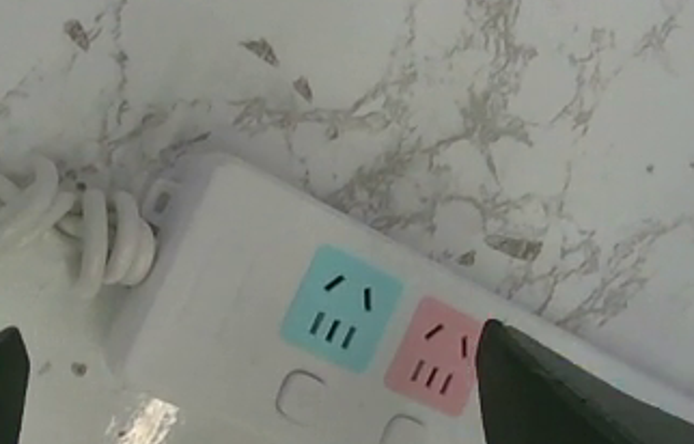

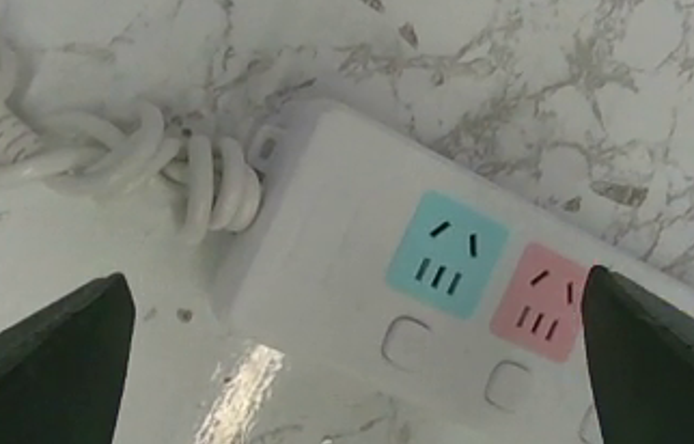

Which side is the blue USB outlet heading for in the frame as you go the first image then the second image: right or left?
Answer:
Right.
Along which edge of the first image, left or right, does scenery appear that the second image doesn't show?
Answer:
Right.
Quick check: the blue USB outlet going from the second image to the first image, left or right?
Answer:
Left.
